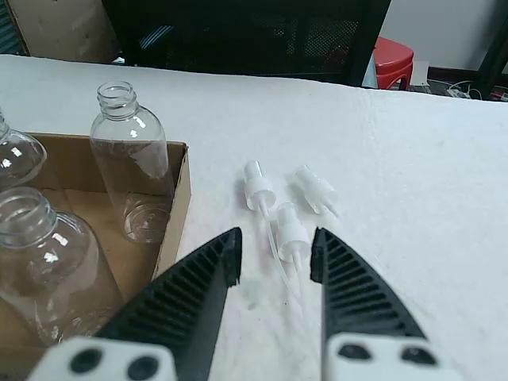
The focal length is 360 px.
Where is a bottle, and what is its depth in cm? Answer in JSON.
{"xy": [128, 138], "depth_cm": 19.9}
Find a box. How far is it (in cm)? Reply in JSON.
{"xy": [136, 263], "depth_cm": 24.9}
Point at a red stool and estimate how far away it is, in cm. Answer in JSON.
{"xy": [394, 55], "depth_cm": 101.5}
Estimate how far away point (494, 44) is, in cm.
176.0
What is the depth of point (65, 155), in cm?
26.7
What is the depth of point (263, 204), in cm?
28.3
